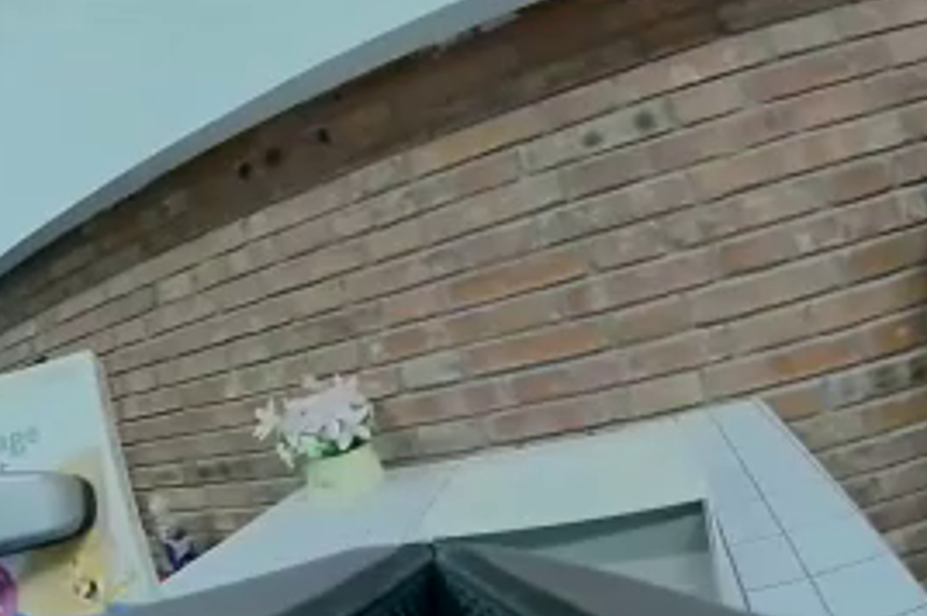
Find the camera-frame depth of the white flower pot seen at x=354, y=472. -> approximately 808 mm
